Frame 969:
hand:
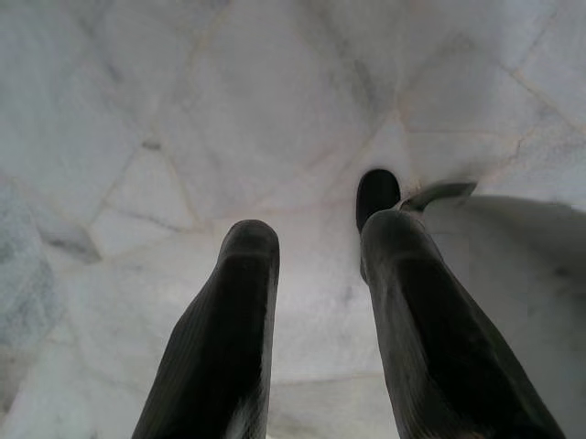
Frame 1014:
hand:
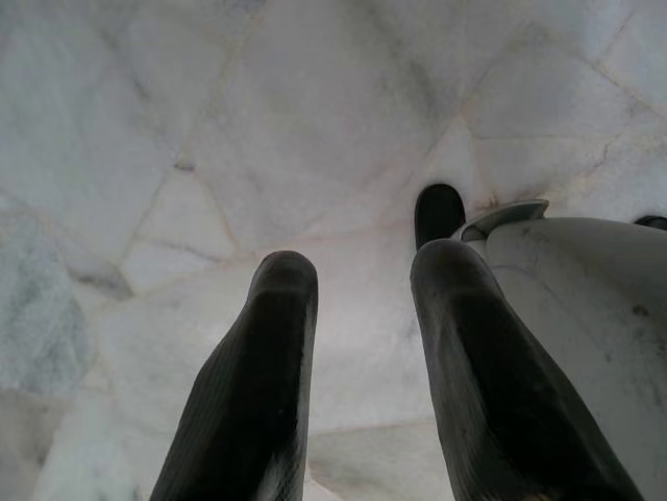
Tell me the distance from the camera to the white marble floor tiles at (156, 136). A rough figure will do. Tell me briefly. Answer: 63 cm, roughly.
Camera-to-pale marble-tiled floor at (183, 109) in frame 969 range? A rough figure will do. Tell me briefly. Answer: 61 cm from the camera.
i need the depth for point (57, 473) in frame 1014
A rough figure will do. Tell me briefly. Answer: Looks like 77 cm.
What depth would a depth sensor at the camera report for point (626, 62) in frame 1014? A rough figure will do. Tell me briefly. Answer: Maybe 55 cm.
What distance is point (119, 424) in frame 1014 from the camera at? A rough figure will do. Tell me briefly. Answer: Roughly 73 cm.
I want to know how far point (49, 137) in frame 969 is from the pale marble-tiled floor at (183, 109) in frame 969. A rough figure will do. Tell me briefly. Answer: It's about 24 cm.
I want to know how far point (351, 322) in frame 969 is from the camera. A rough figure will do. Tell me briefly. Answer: Maybe 64 cm.
